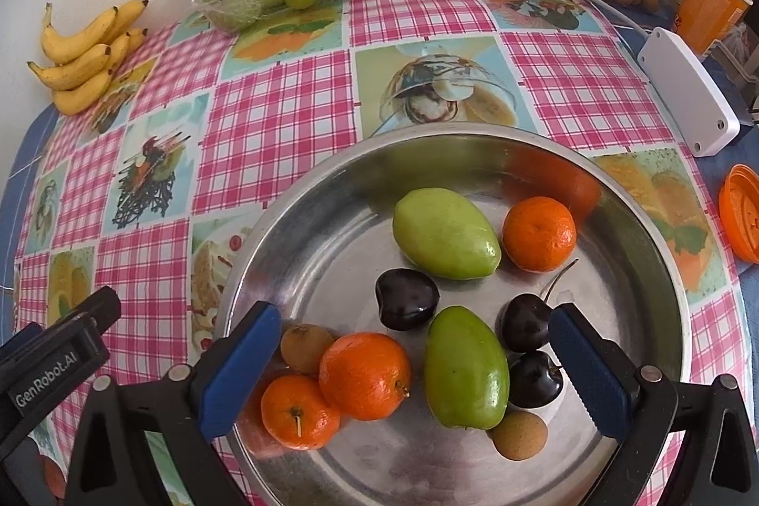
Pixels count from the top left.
distance camera to the steel bowl:
164mm.
depth to the green mango located at (442,231):
139mm.
the green mango located at (442,231) size along longest axis:
53mm.
the dark cherry located at (407,295) width across:
28mm.
width of the green mango located at (442,231) in scene:
37mm.
Euclidean the green mango located at (442,231)–the steel bowl located at (316,252):
69mm.
